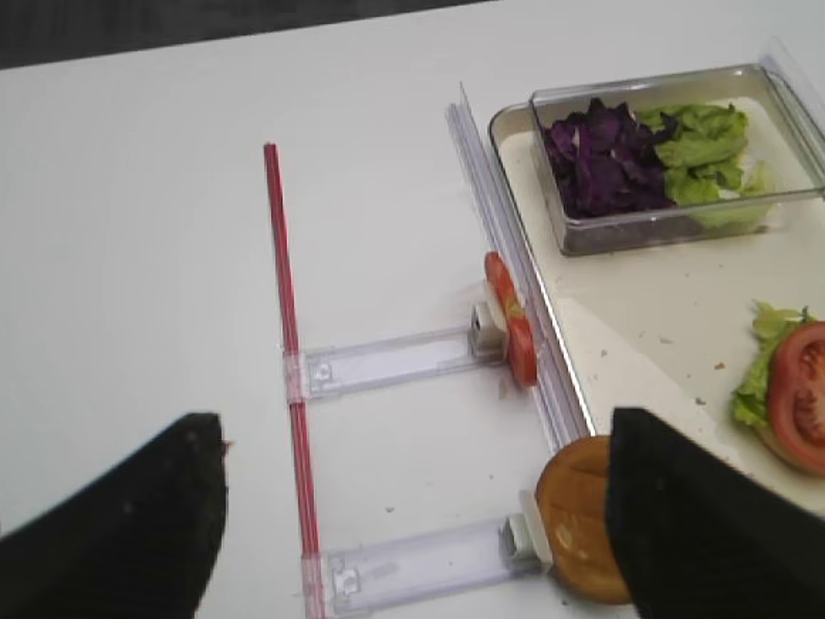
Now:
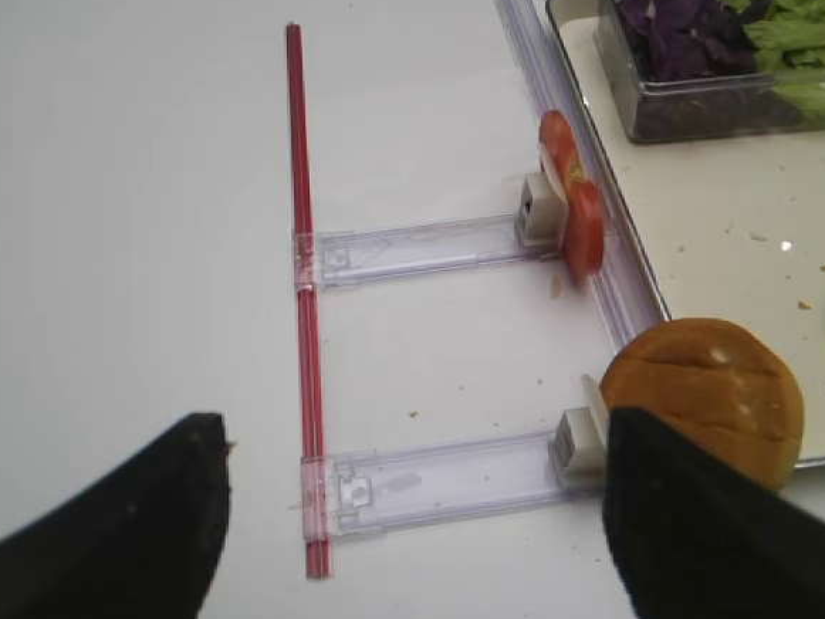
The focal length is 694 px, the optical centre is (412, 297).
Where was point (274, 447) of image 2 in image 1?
[279, 545]
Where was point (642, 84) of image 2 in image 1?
[566, 219]
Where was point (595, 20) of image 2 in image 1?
[532, 135]
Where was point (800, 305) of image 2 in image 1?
[697, 401]
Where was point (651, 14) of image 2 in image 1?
[576, 142]
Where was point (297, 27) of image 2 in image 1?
[274, 147]
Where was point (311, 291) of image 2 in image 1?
[301, 404]
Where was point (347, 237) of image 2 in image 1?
[328, 353]
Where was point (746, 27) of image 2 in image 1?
[657, 148]
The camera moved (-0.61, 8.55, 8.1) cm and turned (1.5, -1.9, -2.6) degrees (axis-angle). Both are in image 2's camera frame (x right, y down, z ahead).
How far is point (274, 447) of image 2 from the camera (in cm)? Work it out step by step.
Same point in image 1: (279, 545)
Lens distortion: small
Without the rotation = (279, 545) rotated by (-1.5, 1.9, 2.6) degrees = (290, 558)
Shift in y = 558 - 447 = 111 px
Pixels from centre = 558 - 297 = 261 px
Depth = (focal length * move down - pixels from centre * move ahead) / shift = (694 * 8.55 - 261 * 8.1) / 111 = (5933.7 - 2114.1) / 111 = 3819.6 / 111 = 34.4 cm
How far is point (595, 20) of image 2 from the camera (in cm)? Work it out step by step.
Same point in image 1: (532, 135)
Lens distortion: small
Without the rotation = (532, 135) rotated by (-1.5, 1.9, 2.6) degrees = (562, 159)
Shift in y = 159 - 20 = 139 px
Pixels from centre = 159 - 297 = -138 px
Depth = (focal length * move down - pixels from centre * move ahead) / shift = (694 * 8.55 - (-138) * 8.1) / 139 = (5933.7 - (-1117.8)) / 139 = 7051.5 / 139 = 50.7 cm
